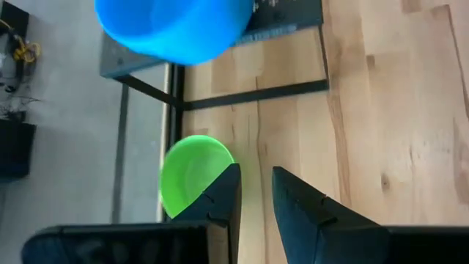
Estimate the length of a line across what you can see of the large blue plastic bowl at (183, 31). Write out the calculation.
True size ≈ 9.4 cm
Opposite edges: (107, 32), (242, 32)
Size in pixels = 242 − 107 = 135 px
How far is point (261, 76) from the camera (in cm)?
34.4
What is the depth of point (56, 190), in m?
1.811
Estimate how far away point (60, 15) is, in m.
2.238
